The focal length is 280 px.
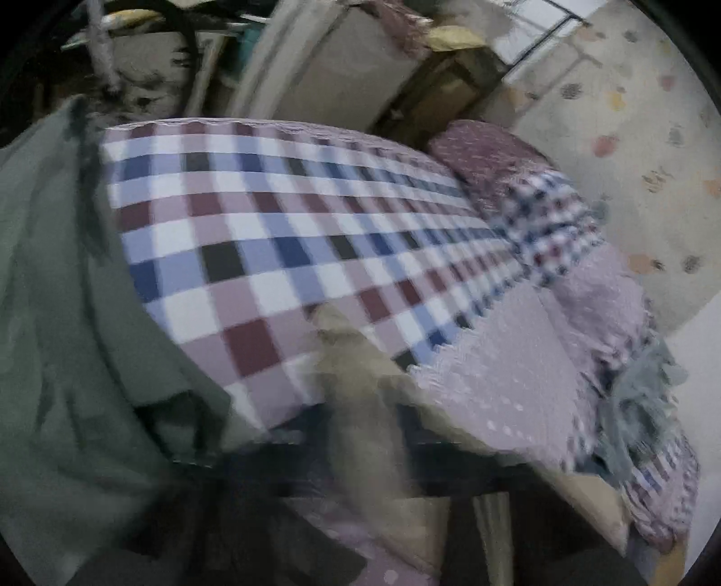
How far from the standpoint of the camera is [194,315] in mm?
117

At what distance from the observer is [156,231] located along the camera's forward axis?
121mm

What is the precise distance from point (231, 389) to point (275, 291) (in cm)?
6.2

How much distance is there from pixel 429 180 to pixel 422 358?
345 mm

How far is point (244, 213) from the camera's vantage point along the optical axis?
0.540 feet

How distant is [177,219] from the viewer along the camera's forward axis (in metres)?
0.133

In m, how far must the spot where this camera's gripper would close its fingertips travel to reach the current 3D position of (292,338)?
0.041

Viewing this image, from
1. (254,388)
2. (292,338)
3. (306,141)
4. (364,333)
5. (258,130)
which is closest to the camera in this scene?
(254,388)

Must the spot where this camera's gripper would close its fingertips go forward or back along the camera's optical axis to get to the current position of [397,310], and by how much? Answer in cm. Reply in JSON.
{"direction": "forward", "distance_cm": 7.9}

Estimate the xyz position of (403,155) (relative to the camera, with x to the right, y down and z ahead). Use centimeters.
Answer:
(7.7, -25.3, 39.3)

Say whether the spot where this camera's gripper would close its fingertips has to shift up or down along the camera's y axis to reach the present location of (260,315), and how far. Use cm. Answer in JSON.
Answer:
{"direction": "up", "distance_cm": 3.3}

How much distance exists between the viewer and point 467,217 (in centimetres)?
43.5

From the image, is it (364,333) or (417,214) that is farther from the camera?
(417,214)

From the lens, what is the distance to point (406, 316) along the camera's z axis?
21.2 centimetres

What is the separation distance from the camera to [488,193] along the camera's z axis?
1.591ft

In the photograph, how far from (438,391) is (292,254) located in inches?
5.54

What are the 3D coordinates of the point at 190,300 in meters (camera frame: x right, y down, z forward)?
(-0.080, -0.005, 0.118)

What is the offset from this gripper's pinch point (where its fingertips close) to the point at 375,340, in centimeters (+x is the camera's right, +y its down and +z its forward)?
(1.3, -1.7, 5.0)

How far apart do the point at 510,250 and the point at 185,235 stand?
0.543m

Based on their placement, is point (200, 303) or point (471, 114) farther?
point (471, 114)

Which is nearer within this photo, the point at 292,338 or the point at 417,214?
the point at 292,338

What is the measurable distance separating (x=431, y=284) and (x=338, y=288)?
0.113 m

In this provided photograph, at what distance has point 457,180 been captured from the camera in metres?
0.501

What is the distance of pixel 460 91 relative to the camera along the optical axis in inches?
27.71

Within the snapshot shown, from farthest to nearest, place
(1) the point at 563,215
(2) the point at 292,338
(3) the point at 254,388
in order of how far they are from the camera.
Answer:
(1) the point at 563,215 → (2) the point at 292,338 → (3) the point at 254,388

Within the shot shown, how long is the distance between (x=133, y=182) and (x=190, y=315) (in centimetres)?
10.9

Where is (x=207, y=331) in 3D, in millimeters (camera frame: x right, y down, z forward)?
(-69, 9, 116)
